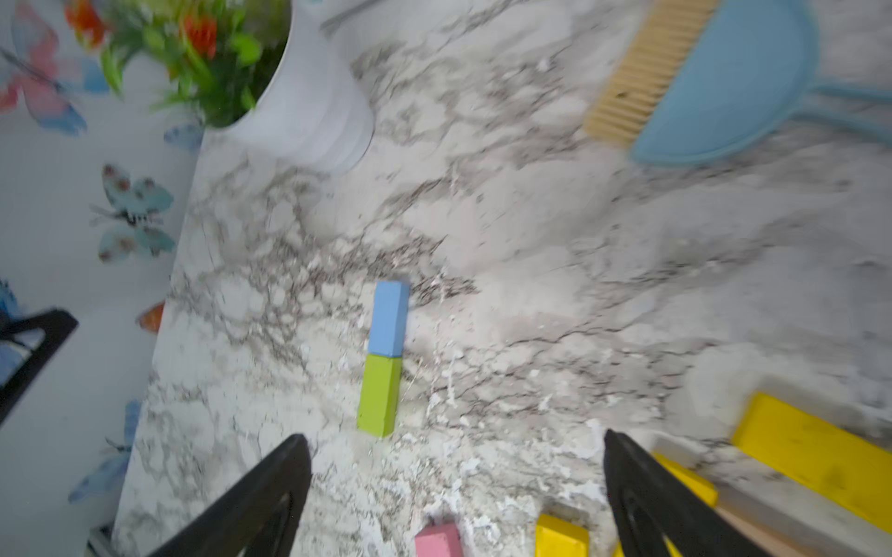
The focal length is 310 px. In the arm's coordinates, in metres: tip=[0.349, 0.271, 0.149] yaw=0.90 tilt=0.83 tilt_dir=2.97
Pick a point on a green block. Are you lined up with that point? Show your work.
Green block: pixel (379, 395)
Where the gripper would land if it went straight down: (544, 402)
Offset right in the picture: about -0.133 m
Offset up in the picture: about -0.002 m
Picture right, in the arm's axes = (cos(yaw), sin(yaw)) = (cos(0.90), sin(0.90)) = (0.622, 0.783)
Picture up, in the arm's axes = (-sin(yaw), cos(yaw)) = (-0.783, 0.622)
Move = offset right * picture right + offset up * picture up = -0.133 * (0.622, 0.783) + (-0.002) * (-0.783, 0.622) = (-0.081, -0.105) m
New position = tip + move = (0.349, 0.271) + (-0.081, -0.105) = (0.268, 0.166) m
Distance to move = sqrt((-0.081)^2 + (-0.105)^2) = 0.133 m
Lined up (within 0.02 m)? 0.133 >= 0.02, so no
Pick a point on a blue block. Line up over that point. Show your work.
Blue block: pixel (391, 293)
Where the gripper would land if it went straight down: (544, 402)
Offset right in the picture: about -0.123 m
Offset up in the picture: about 0.079 m
Picture right, in the arm's axes = (cos(yaw), sin(yaw)) = (cos(0.90), sin(0.90)) = (0.622, 0.783)
Picture up, in the arm's axes = (-sin(yaw), cos(yaw)) = (-0.783, 0.622)
Move = offset right * picture right + offset up * picture up = -0.123 * (0.622, 0.783) + 0.079 * (-0.783, 0.622) = (-0.138, -0.047) m
New position = tip + move = (0.349, 0.271) + (-0.138, -0.047) = (0.211, 0.224) m
Distance to move = sqrt((-0.138)^2 + (-0.047)^2) = 0.146 m
Already lined up (within 0.02 m)? 0.146 >= 0.02, so no
